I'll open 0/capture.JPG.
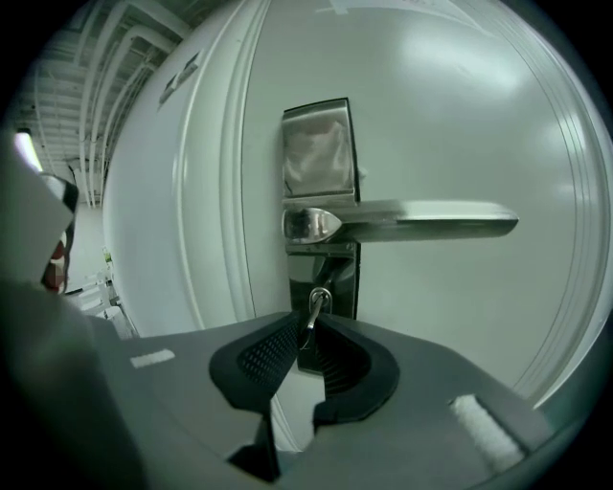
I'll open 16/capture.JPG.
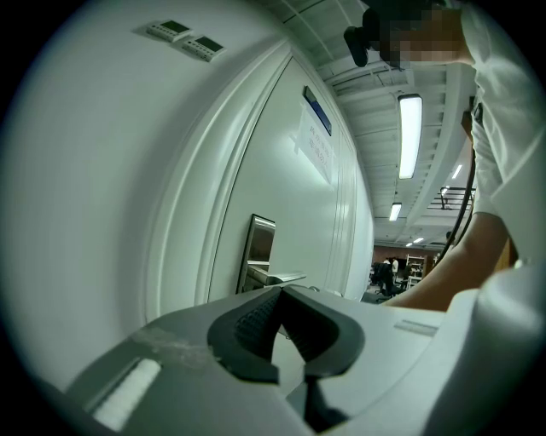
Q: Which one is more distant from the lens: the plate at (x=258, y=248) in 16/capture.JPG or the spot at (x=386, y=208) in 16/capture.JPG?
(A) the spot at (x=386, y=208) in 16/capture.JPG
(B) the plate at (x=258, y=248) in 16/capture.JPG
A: A
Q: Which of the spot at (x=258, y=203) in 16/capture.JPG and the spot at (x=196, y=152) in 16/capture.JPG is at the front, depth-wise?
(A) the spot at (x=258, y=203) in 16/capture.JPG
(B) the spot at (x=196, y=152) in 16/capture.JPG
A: B
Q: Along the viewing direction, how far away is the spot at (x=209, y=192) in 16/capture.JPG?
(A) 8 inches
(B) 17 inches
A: A
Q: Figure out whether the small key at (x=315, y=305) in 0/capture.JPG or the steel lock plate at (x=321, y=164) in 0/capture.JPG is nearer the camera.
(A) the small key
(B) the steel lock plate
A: B
